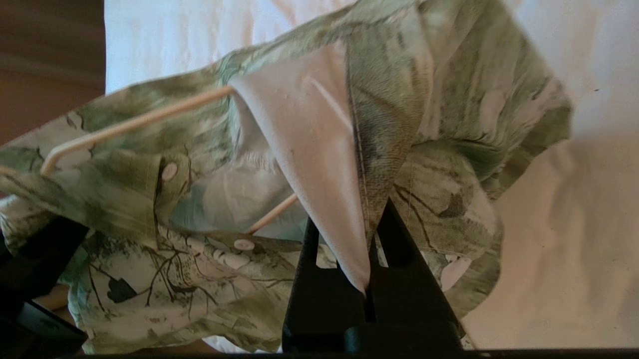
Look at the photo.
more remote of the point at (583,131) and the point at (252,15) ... The point at (252,15).
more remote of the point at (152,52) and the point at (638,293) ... The point at (152,52).
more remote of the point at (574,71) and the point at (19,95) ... The point at (19,95).
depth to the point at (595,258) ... 26.3 cm.
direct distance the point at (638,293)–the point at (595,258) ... 3.6 cm.
